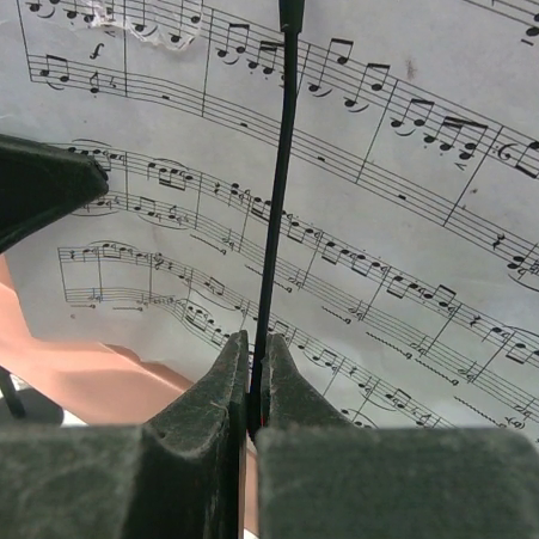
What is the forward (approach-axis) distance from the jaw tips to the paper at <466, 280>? Approx. 0.9 cm
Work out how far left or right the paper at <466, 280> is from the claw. Right 6.1 cm
